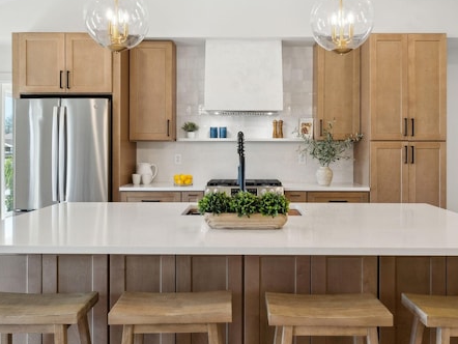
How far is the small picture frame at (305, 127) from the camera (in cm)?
458.2
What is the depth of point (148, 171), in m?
4.426
